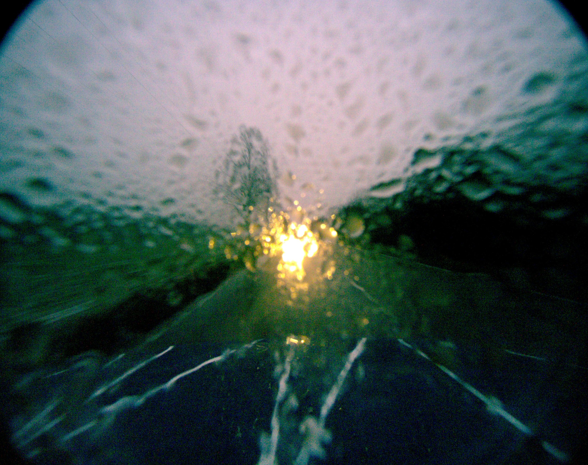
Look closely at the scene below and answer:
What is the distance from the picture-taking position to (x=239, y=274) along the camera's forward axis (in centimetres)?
873

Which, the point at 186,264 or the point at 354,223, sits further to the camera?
the point at 354,223

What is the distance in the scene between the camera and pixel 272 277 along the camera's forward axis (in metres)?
7.77

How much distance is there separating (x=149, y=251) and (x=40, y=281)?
2640cm

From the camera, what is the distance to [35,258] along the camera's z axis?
95.0 feet

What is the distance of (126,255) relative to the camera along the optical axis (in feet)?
106

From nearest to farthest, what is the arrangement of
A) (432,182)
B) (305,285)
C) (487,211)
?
(305,285), (487,211), (432,182)

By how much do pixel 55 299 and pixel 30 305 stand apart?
96 centimetres

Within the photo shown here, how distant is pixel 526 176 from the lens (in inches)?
450

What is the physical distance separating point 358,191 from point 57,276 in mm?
37475

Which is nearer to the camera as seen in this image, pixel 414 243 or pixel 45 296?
pixel 45 296

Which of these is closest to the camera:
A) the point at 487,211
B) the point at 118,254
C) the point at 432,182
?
the point at 487,211

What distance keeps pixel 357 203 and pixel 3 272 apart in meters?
41.4

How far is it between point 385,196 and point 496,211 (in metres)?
17.6

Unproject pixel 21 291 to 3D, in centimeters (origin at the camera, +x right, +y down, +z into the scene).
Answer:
(-1535, 320, 1158)

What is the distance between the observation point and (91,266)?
20883 millimetres

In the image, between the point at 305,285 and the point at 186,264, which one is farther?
the point at 186,264

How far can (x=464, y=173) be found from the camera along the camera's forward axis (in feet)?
64.2

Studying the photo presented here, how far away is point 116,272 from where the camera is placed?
1702cm

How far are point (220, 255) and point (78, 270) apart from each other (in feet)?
43.0

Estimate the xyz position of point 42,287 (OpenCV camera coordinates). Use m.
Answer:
(-15.49, 3.19, 12.65)

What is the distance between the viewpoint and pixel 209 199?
892 inches

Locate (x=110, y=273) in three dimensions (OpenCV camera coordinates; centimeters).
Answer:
(-1502, 311, 1677)
